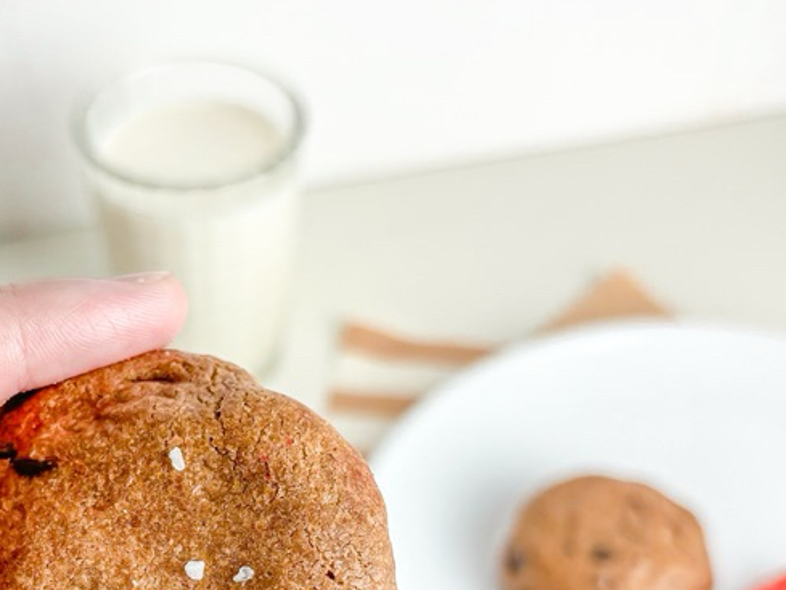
- Measure longest side of the glass of milk @ 203,196. Give it in centimetres. Round it.
- approx. 8 centimeters
